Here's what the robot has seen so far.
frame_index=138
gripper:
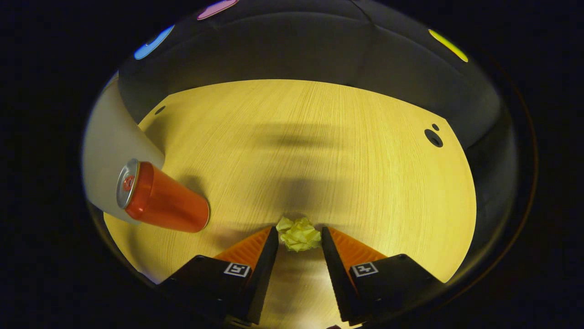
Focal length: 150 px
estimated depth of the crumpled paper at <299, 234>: 5.1 inches
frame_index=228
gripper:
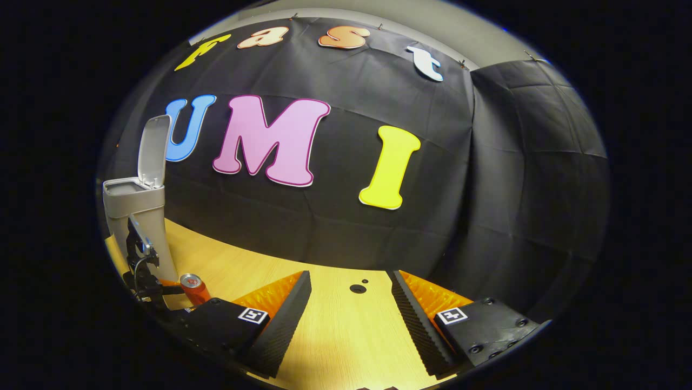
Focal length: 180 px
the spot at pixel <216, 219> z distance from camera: 20.1 inches
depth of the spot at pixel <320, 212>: 21.7 inches
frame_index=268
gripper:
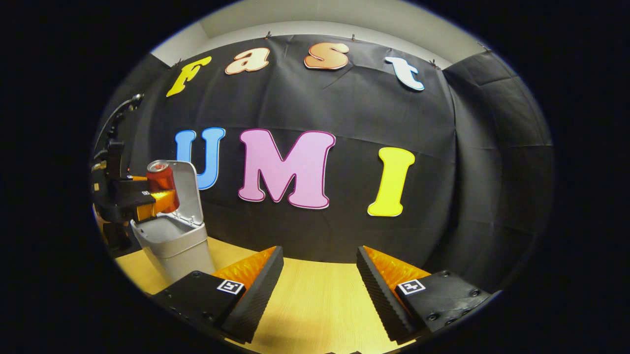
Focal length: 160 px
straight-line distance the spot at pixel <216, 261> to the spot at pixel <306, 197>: 20.5 inches
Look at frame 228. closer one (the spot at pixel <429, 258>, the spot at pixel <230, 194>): the spot at pixel <230, 194>
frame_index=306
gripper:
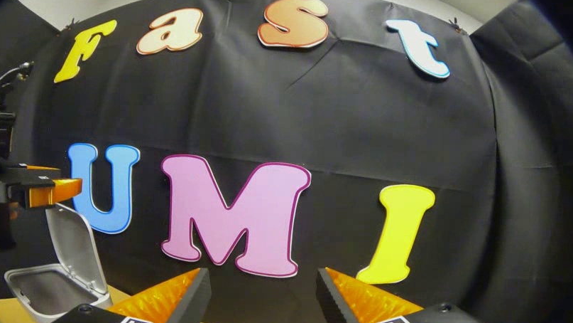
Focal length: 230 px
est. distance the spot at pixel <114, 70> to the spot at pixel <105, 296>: 27.6 inches
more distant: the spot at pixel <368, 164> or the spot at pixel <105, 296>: the spot at pixel <368, 164>
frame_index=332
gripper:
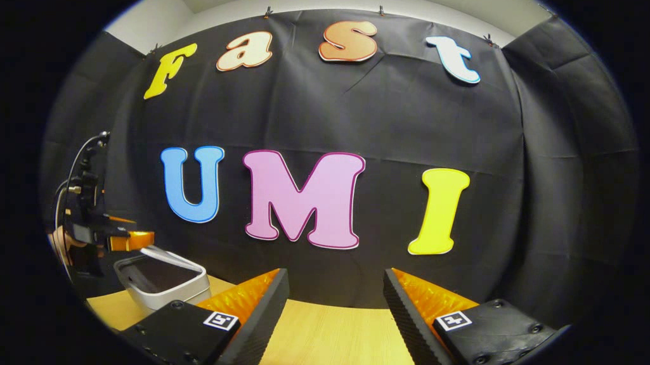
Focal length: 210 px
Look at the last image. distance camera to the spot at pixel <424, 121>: 19.2 inches
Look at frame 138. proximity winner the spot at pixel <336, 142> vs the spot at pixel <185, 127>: the spot at pixel <336, 142>
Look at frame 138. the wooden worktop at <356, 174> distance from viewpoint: 7.1 inches
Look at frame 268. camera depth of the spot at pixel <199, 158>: 21.3 inches
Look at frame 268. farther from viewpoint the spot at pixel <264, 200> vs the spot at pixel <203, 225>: the spot at pixel <264, 200>
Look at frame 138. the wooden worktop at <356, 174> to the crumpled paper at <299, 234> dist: 4.5 inches
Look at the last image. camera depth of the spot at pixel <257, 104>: 21.5 inches
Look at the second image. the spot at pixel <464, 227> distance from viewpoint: 23.8 inches
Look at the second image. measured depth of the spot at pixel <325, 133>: 18.4 inches
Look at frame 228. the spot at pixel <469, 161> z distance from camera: 23.1 inches
